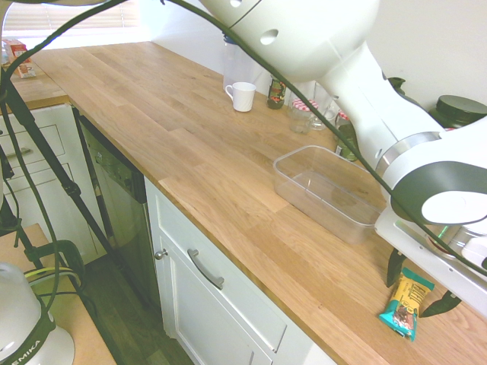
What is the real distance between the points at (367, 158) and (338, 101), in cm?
8.1
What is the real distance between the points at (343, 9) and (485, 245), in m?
0.323
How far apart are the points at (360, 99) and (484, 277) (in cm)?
26.3
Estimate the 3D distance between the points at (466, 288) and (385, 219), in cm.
13.3
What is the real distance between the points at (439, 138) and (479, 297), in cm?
23.3
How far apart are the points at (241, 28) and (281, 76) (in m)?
0.050
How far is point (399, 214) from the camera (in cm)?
31.9
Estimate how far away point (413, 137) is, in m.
0.316
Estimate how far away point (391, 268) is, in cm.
50.0
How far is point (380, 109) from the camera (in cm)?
36.4
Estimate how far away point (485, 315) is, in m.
0.380
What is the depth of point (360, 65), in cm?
31.8
